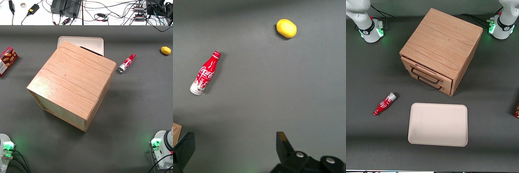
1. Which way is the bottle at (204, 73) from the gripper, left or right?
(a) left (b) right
a
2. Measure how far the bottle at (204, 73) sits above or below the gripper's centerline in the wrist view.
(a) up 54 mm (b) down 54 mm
a
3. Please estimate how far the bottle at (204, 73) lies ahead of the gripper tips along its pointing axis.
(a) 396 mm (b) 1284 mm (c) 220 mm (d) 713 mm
a
